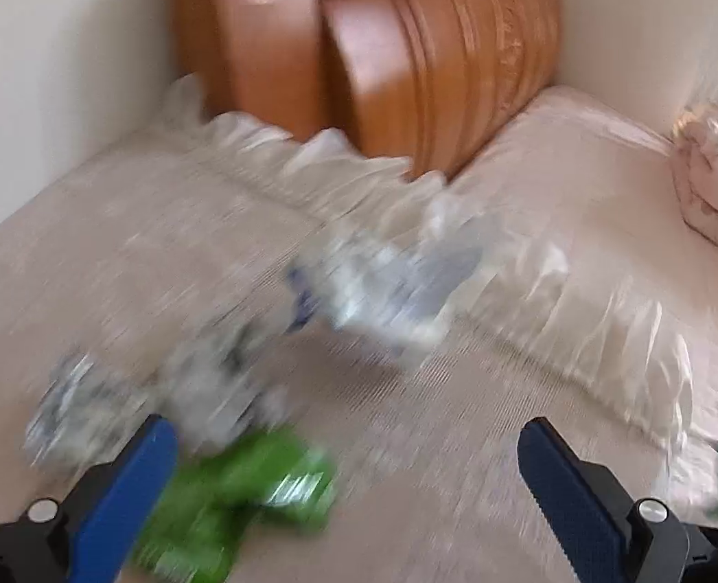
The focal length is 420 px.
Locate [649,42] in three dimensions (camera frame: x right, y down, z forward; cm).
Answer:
(108.2, -93.7, 108.5)

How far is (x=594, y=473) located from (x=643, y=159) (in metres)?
1.425

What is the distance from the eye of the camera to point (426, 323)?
195mm

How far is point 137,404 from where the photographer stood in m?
0.214

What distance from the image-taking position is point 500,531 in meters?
0.185

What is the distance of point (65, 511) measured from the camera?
0.060 meters

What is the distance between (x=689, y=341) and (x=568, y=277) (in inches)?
26.40

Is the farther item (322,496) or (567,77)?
(567,77)

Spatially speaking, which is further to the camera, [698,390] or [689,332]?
[689,332]

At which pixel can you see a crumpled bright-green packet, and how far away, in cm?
(231, 515), 17.0 cm

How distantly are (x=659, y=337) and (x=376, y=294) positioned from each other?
21.5 cm

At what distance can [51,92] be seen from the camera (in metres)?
0.303

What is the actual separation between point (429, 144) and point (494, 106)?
1.115 ft

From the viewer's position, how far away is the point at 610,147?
110.3cm

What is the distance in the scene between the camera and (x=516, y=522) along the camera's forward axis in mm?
188

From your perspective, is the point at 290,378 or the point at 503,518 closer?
the point at 503,518

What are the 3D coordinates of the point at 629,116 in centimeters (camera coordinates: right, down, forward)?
(108.3, -70.8, 132.9)

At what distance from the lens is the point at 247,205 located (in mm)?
322
